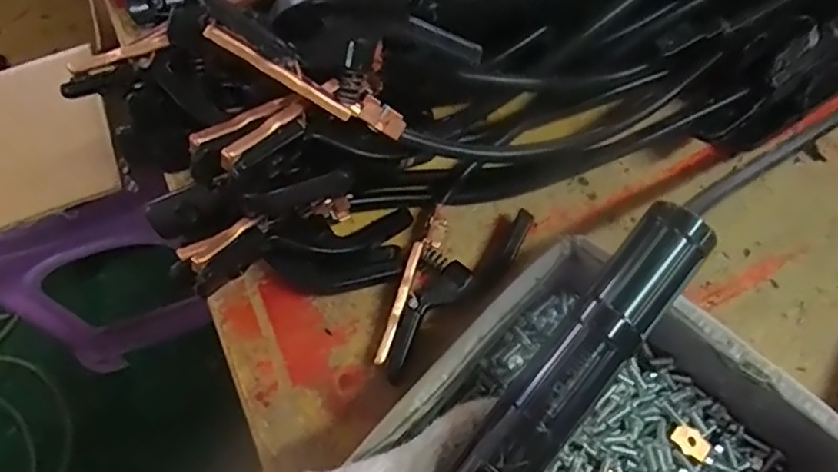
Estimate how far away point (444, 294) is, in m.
0.330
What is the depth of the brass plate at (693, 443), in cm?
30.9
